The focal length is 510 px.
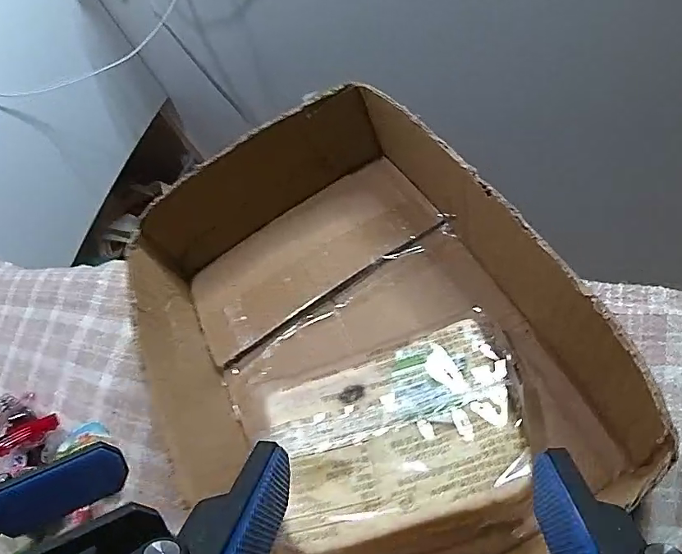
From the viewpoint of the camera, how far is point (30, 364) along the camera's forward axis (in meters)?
0.358

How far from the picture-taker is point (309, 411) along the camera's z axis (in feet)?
0.692

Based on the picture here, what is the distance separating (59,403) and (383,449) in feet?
0.868

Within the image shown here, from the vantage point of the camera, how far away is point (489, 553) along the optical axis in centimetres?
18.3

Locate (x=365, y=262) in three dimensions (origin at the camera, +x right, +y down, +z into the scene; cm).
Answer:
(1.3, -0.8, 28.0)

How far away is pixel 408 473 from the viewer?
0.179 metres

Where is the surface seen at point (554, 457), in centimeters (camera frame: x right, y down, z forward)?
(4.7, 4.0, 9.9)

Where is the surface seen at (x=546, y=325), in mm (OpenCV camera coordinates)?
(91, 21, 212)

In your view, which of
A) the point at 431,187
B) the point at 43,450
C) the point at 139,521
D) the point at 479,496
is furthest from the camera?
the point at 43,450

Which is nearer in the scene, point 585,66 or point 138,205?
point 585,66

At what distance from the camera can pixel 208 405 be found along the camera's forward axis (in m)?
0.245

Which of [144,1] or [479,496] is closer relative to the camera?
[479,496]

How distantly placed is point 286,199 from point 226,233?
0.142ft

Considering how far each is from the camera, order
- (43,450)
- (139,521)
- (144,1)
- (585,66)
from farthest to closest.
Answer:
(144,1) > (585,66) > (43,450) > (139,521)

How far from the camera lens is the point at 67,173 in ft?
1.980

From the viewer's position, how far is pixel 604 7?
0.429 meters

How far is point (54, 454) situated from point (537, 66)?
0.612m

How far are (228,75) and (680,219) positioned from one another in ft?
2.337

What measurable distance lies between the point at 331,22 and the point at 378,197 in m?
0.376

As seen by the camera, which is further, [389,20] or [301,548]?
[389,20]

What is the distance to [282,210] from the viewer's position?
32.6 centimetres

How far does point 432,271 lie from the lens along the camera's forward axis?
10.49 inches

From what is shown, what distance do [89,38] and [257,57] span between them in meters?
0.249
